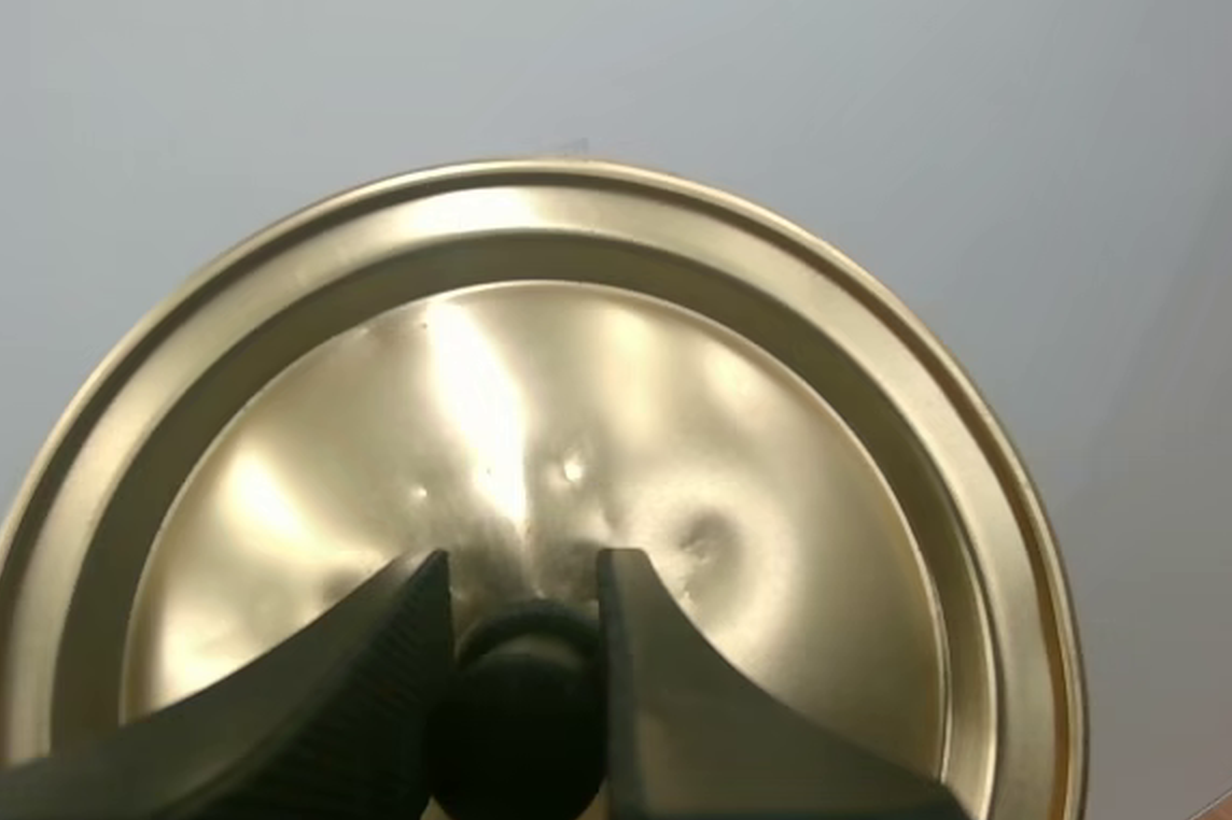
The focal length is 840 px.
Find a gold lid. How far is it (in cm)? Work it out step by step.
Location: (770, 487)
Endpoints: (48, 444), (1057, 553)
Size in pixels = √((1057 - 48)² + (553 - 444)²) = 1015 px
Physical size ≈ 16.1 cm
Distance from the camera = focal length × physical size / size in pixels = 840 × 16.1 / 1015 = 13.3 cm
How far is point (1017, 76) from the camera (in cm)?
39.8
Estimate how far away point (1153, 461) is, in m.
0.469
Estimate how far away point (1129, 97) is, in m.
0.412
